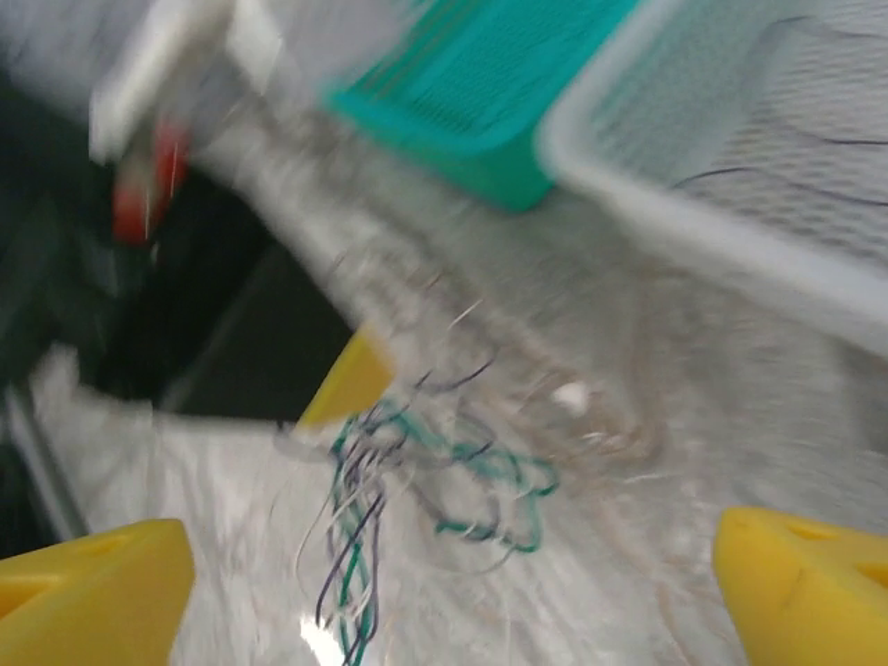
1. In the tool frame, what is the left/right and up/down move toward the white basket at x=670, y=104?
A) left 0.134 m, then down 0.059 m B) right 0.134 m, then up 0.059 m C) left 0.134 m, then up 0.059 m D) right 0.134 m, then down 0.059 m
B
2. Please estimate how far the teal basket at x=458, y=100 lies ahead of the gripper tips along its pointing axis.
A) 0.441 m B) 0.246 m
A
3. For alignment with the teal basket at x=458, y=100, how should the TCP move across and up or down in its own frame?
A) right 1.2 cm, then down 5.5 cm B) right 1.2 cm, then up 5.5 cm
B
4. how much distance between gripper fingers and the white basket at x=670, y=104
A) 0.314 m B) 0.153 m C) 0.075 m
A
